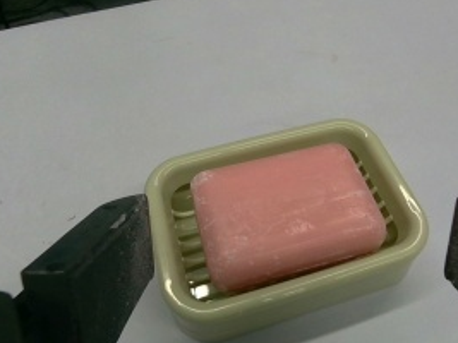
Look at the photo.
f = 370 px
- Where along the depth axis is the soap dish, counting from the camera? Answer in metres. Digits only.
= 0.148
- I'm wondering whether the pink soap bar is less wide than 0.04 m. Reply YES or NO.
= NO
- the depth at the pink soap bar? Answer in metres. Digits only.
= 0.155
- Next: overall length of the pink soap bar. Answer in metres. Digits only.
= 0.074
